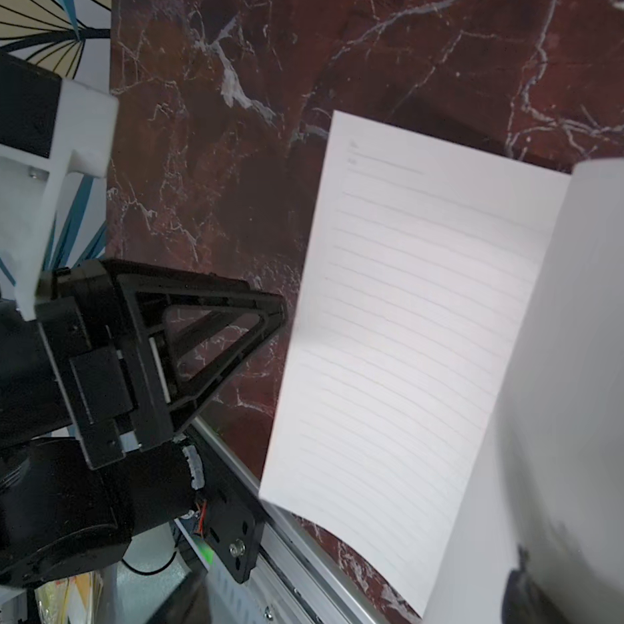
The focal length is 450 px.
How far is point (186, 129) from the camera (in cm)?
36.0
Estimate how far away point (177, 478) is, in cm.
36.9
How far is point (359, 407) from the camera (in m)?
0.262
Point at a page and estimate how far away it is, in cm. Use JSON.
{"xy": [432, 214], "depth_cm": 21.5}
